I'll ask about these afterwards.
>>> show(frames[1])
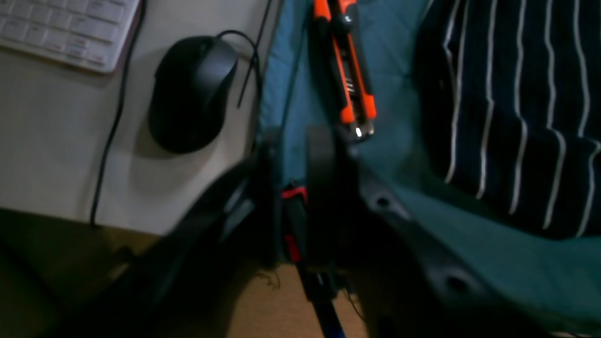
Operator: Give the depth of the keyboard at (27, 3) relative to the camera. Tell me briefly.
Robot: 31.5 cm.
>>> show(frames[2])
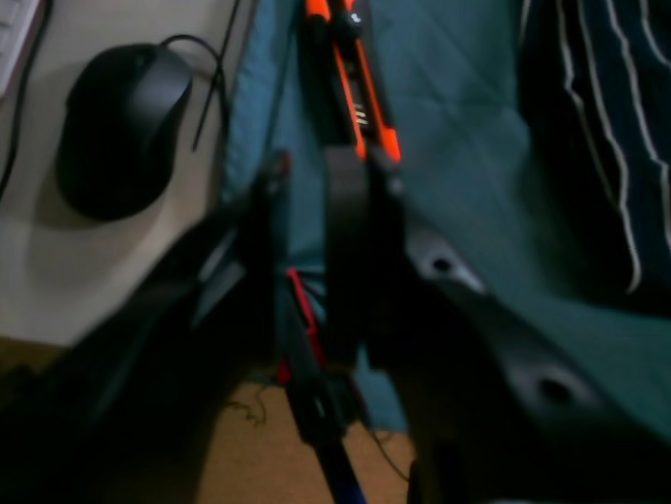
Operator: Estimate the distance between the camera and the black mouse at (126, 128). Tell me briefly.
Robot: 26.8 cm or so.
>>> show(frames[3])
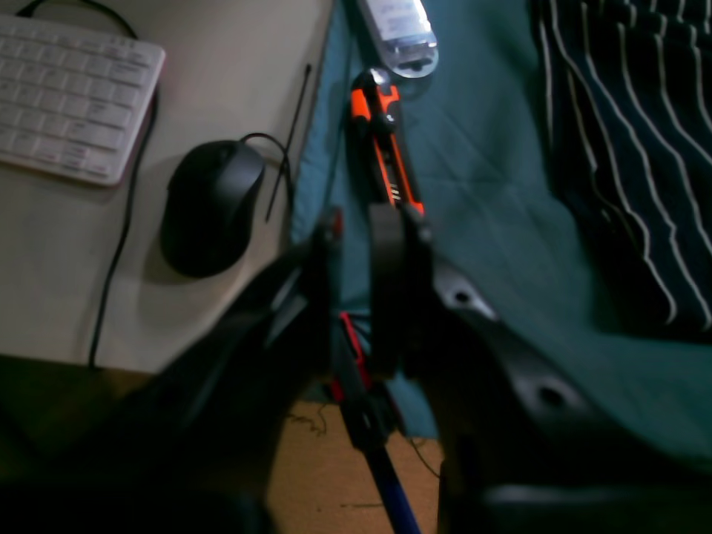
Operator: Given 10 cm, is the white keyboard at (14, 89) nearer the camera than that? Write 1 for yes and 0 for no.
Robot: 0
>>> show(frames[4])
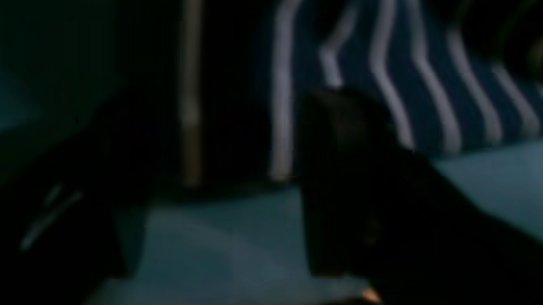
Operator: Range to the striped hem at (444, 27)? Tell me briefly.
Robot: About 17.1 cm.
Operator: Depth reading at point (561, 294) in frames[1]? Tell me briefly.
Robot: Estimated at 25.8 cm.
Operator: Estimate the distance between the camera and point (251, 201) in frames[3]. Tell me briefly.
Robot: Looks like 30.3 cm.
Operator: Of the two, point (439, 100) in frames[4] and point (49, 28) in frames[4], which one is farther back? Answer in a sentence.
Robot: Point (439, 100) in frames[4] is farther.
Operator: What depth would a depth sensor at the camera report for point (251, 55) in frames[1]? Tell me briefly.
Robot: Maybe 31.4 cm.
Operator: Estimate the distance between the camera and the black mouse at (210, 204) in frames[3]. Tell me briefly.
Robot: 28.1 cm, roughly.
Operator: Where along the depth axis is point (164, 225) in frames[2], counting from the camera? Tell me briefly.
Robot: About 28.9 cm from the camera.
